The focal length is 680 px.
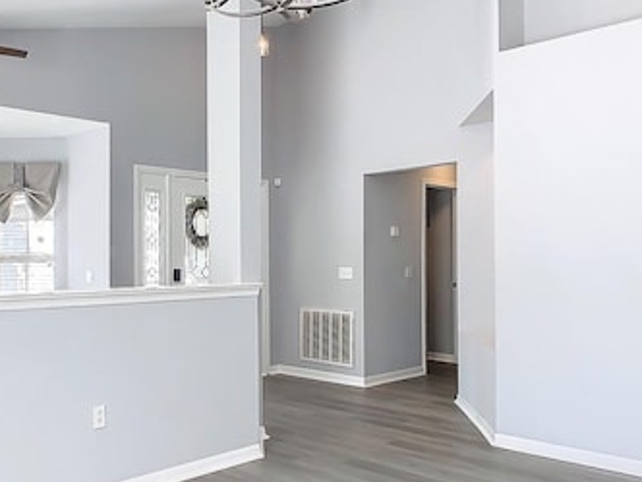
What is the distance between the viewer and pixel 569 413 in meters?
4.36

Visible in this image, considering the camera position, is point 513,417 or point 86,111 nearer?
point 513,417

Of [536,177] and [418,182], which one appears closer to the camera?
[536,177]

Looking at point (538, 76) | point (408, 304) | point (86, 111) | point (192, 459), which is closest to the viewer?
point (192, 459)

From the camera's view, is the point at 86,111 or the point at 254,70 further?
the point at 86,111

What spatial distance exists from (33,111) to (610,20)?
4.24 meters

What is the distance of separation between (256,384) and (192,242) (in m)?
2.75

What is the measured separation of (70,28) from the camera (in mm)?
5750

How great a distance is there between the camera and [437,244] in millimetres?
8142

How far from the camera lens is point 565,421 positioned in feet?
14.3

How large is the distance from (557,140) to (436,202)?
373cm

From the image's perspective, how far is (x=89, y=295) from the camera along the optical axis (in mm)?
3214

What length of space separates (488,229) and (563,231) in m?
1.17

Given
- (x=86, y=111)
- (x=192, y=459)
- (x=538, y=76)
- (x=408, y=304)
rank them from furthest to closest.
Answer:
(x=408, y=304)
(x=86, y=111)
(x=538, y=76)
(x=192, y=459)

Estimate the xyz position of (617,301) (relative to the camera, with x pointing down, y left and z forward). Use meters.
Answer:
(0.35, -1.64, 4.20)

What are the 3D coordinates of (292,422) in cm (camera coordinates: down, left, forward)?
(134, 22, 502)

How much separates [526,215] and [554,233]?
0.66ft

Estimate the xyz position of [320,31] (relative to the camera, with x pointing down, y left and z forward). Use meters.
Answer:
(-2.00, 0.04, 6.73)

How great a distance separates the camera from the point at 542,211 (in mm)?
4486

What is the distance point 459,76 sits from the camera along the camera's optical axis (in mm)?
5583

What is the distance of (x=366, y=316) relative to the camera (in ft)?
21.2

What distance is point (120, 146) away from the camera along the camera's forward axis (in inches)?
241

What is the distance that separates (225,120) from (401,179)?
2.87 m
